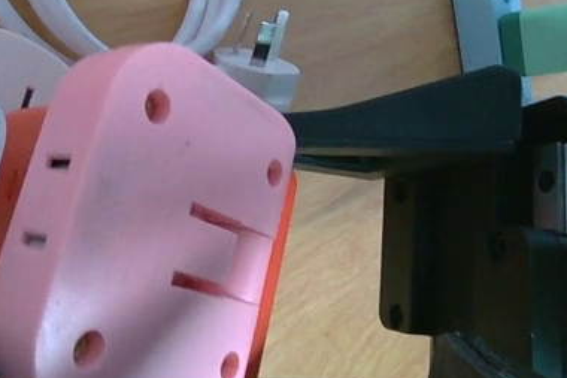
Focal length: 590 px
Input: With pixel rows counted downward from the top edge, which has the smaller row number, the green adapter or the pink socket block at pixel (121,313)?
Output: The green adapter
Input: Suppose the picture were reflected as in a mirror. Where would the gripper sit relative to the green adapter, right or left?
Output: Right
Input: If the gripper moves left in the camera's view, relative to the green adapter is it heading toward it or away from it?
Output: Away from it
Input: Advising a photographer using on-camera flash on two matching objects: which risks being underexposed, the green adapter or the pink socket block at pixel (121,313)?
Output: The green adapter
